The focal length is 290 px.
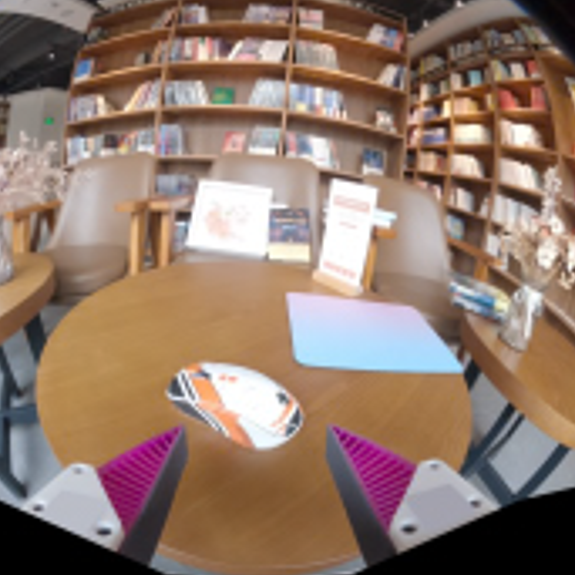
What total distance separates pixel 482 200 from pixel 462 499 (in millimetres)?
3094

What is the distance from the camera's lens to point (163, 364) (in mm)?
296

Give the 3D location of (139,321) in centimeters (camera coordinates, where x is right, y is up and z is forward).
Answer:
(-20.3, -4.3, 36.8)

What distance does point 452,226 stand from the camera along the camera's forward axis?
2.750m

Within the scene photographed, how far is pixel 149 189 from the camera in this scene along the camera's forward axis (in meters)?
1.067

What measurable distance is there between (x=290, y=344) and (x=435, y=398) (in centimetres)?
19.9

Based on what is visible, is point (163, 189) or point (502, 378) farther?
point (163, 189)

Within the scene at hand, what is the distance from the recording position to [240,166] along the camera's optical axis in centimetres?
113.7

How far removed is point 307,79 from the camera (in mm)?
1725

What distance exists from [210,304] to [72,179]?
1129 mm

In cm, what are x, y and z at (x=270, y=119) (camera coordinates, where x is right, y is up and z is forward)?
(-9.2, 123.5, 189.6)

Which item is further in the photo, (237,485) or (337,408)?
(337,408)

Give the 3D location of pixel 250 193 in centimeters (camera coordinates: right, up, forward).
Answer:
(-13.4, 36.1, 107.7)

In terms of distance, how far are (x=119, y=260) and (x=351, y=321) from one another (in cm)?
78.1

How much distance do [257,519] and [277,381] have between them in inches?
6.29

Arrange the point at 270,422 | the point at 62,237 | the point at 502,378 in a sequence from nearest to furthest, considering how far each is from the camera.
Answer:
the point at 270,422
the point at 502,378
the point at 62,237

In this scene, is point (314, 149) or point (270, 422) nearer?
point (270, 422)

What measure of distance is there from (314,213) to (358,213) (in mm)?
631

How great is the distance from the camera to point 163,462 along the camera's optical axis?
102 millimetres

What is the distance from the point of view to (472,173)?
2234mm

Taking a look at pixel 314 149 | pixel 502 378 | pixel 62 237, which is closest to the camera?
pixel 502 378

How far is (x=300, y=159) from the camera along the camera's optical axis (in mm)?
1170

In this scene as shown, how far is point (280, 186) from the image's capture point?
1.146 metres
